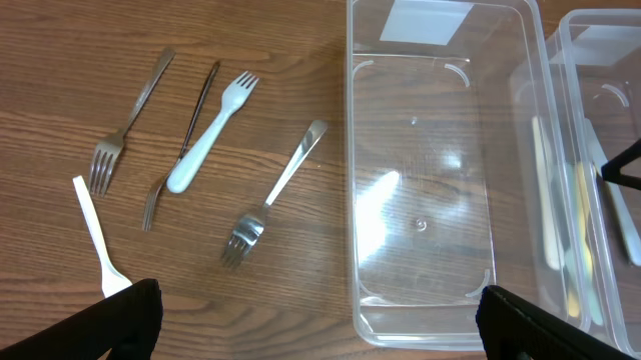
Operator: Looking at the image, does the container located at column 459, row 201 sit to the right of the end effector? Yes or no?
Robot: Yes
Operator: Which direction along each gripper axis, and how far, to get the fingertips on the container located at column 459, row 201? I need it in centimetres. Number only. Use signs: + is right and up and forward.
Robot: 15.4, -10.9, 24.6
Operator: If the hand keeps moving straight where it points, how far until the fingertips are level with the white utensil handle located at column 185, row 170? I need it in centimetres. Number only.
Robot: 24.0
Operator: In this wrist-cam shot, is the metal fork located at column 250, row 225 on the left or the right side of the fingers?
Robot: left
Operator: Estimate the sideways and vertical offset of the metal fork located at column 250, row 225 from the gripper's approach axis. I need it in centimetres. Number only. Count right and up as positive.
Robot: -7.3, -11.8
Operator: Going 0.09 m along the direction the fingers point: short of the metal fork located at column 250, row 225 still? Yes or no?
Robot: Yes
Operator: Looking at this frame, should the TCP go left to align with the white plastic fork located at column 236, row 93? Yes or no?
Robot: Yes
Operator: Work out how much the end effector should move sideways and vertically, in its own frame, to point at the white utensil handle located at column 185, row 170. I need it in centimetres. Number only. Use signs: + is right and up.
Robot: -14.2, -6.8
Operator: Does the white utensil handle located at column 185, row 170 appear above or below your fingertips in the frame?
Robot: Above
